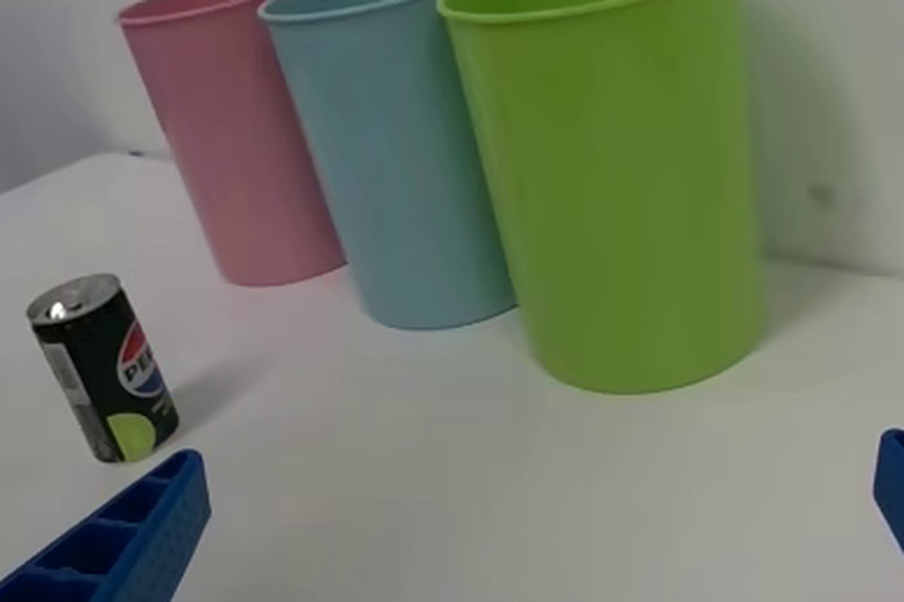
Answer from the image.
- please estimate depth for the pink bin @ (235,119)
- 25.9 inches
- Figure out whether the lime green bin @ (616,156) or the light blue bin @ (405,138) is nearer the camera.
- the lime green bin
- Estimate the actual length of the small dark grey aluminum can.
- 4.4 inches
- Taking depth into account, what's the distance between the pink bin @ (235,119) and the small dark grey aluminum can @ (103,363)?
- 8.3 inches
